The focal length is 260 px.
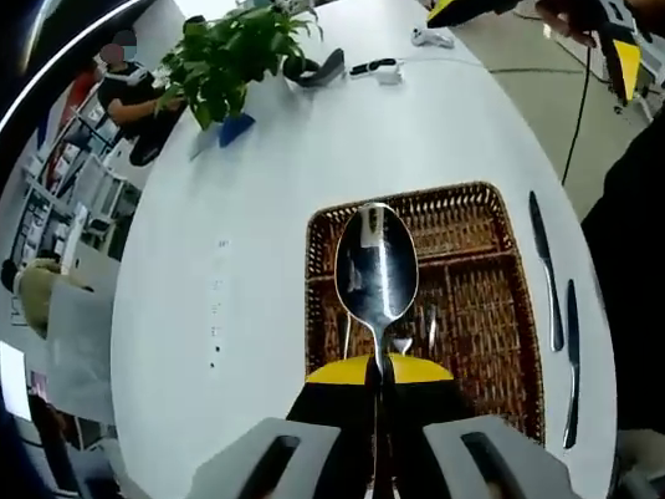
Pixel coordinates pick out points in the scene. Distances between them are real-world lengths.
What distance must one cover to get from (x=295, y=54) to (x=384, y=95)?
0.22m

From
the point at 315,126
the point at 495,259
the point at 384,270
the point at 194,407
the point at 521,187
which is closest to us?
the point at 384,270

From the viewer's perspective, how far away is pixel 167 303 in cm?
50.0

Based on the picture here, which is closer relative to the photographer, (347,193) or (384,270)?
(384,270)

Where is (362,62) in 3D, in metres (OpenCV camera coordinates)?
(0.063, -0.504, 0.579)

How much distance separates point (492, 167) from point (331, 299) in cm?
31.0

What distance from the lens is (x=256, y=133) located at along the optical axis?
1.965ft

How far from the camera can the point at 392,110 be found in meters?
0.46

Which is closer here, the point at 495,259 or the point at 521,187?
the point at 495,259

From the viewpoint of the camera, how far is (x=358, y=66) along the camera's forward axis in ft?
1.80

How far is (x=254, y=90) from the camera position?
0.53m

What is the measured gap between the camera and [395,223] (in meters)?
0.13

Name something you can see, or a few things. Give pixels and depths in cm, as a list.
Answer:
- table (256,200): 49.2 cm
- spoon (376,269): 12.5 cm

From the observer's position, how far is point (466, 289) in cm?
28.4

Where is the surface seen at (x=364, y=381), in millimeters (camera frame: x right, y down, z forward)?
(11, 49, 88)

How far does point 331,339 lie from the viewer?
32.3 cm

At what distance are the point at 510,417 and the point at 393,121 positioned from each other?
0.51m

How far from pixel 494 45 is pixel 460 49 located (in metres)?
1.91
